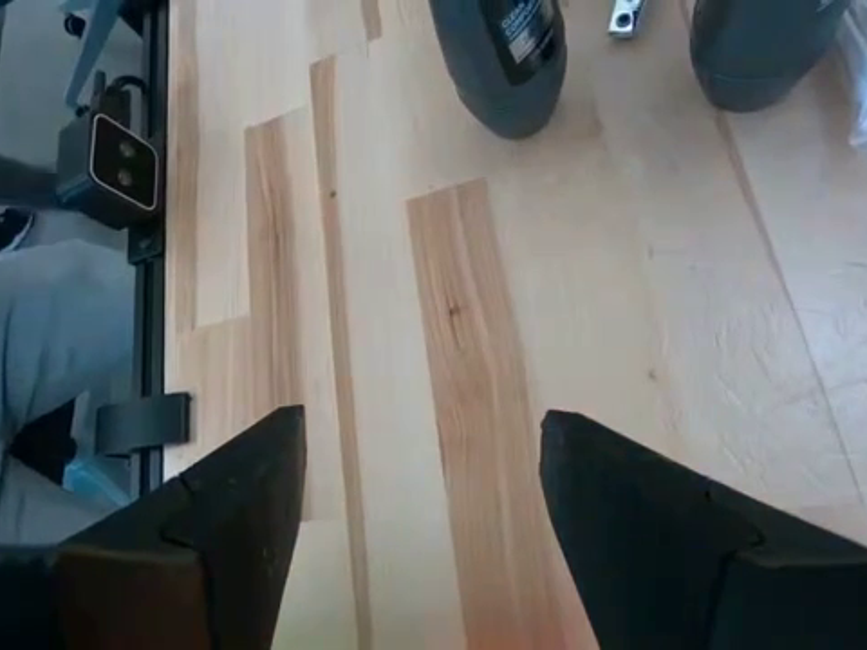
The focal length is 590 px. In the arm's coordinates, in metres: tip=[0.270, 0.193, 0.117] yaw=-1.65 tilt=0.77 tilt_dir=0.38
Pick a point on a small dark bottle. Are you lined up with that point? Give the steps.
Small dark bottle: pixel (501, 35)
Where the gripper would land, going straight down: (533, 473)
Error right in the picture ≈ 0.013 m (measured in the arm's xy plane; from this camera angle, the point appears left of the landing spot)
Error up in the picture ≈ 0.142 m
Picture right, in the arm's axes = (cos(yaw), sin(yaw)) = (cos(-1.65), sin(-1.65)) = (-0.079, -0.997)
Picture up, in the arm's axes = (-sin(yaw), cos(yaw)) = (0.997, -0.079)
Move = error right × picture right + error up × picture up = 0.013 × (-0.079, -0.997) + 0.142 × (0.997, -0.079) = (0.141, -0.024) m
Target = tip + move = (0.270, 0.193) + (0.141, -0.024) = (0.411, 0.169) m
Length of the move = √(0.141² + (-0.024)²) = 0.143 m
Lined up (within 0.02 m)? 0.143 ≥ 0.02, so no
